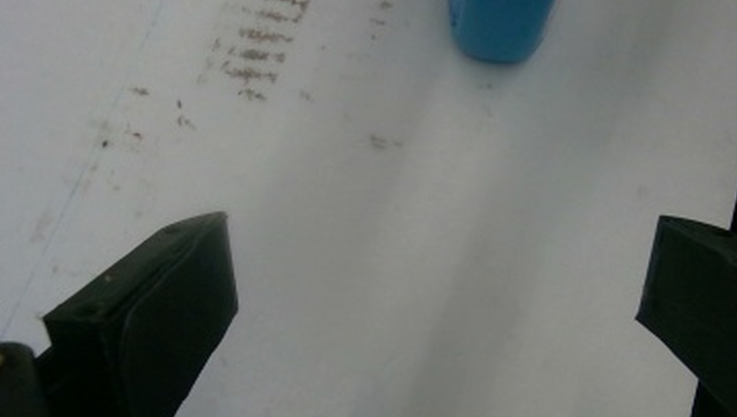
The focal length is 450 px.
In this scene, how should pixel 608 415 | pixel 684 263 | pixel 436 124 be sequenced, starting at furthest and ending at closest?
pixel 436 124, pixel 608 415, pixel 684 263

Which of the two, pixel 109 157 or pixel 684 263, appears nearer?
pixel 684 263

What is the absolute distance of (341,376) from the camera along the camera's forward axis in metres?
0.188

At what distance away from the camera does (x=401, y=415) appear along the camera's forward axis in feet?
0.596

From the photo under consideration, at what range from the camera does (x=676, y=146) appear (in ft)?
0.641

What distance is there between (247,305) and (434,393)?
0.294ft

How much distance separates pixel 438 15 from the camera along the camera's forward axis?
223 mm

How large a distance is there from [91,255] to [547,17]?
0.231 meters

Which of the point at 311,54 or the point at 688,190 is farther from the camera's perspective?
the point at 311,54

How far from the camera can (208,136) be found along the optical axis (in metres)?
0.221

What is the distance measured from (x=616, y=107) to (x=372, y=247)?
0.431ft

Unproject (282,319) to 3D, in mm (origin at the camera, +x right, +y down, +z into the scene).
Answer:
(-38, 49, 196)

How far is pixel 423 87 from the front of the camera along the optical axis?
0.705 ft

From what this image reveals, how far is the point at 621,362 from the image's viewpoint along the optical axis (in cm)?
17.7

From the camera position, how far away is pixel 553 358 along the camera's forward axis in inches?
7.11

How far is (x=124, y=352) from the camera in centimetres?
6.2

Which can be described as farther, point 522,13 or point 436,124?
point 436,124

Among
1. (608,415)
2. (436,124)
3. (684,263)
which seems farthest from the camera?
(436,124)

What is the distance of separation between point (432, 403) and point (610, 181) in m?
0.125

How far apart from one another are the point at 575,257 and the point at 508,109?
0.245 ft

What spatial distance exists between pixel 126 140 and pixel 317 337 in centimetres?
13.6

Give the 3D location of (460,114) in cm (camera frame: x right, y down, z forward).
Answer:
(4.4, -4.5, 21.0)

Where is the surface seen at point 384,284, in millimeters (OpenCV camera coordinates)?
(7, 33, 195)
